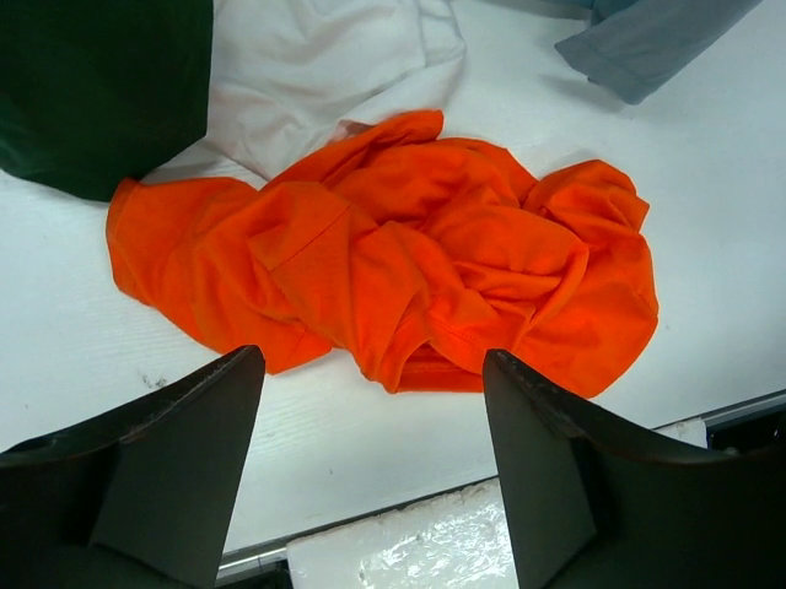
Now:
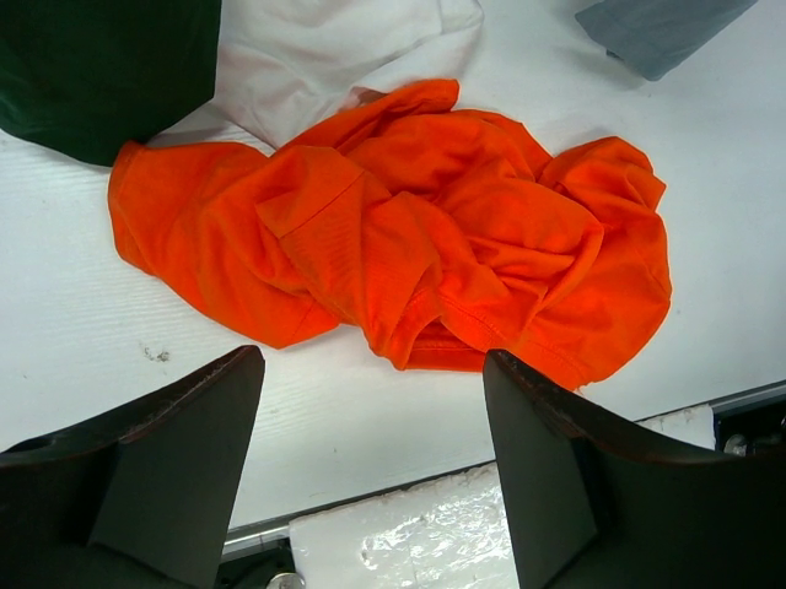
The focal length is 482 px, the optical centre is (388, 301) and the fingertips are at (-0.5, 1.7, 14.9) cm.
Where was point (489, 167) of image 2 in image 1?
[473, 195]
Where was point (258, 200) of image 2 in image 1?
[249, 234]
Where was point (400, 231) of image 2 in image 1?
[388, 259]
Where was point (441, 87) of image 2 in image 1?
[426, 118]
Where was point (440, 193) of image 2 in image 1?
[427, 219]
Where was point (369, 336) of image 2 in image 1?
[360, 362]
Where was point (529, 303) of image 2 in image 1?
[518, 324]
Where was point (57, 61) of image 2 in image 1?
[55, 109]
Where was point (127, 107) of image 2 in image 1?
[122, 147]
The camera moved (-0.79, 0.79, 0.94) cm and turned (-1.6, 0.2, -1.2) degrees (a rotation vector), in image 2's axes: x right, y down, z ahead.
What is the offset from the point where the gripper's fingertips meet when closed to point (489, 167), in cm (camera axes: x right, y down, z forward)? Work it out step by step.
Same point in image 1: (473, 195)
Lens distortion: small
With the camera's turn undone = (473, 195) rotated by (1.6, -0.2, 1.2) degrees = (474, 183)
Disparity in y = 183 - 167 = 16 px
Pixels from centre = 183 - 301 = -118 px
Depth = (focal length · move down - pixels from centre · move ahead) / disparity = (482 · 0.79 - (-118) · 0.94) / 16 = (380.78 - (-110.92)) / 16 = 491.7 / 16 = 30.7 cm
Right of the camera = (x - centre x) · depth / focal length = (489 - 388) · 30.7 / 482 = 6.4 cm
Down from the camera = (y - centre y) · depth / focal length = (167 - 301) · 30.7 / 482 = -8.5 cm
Offset = (right, down, depth) - fingertips = (6.4, -8.5, 30.7) - (-0.5, 1.7, 14.9) = (6.9, -10.2, 15.8) cm
Is that point where the fingertips would close? no
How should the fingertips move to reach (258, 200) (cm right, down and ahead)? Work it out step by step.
Same point in image 1: (249, 234)
Lens distortion: small, but there's too little parallax to triangulate reliably
Depth by eye ≈ 26.5 cm
Right of the camera = (x - centre x) · depth / focal length = (258 - 388) · 26.5 / 482 = -7.1 cm
Down from the camera = (y - centre y) · depth / focal length = (200 - 301) · 26.5 / 482 = -5.6 cm
Offset = (right, down, depth) - fingertips = (-7.1, -5.6, 26.5) - (-0.5, 1.7, 14.9) = (-6.6, -7.3, 11.6) cm
Is that point where the fingertips would close? no
